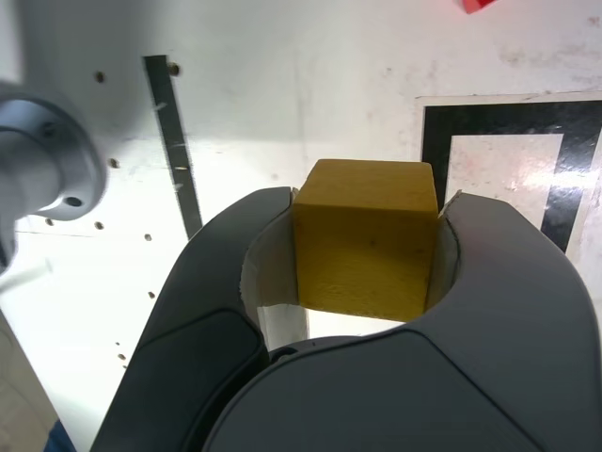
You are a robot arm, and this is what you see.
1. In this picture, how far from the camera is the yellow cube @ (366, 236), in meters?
0.101 m.
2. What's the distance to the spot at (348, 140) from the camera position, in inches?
9.7 in.
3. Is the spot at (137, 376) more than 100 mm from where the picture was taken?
No.
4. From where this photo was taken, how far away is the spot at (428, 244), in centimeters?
9.8 cm.
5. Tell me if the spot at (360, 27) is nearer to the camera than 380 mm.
Yes.
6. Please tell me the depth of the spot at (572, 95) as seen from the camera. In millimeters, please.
205 mm.
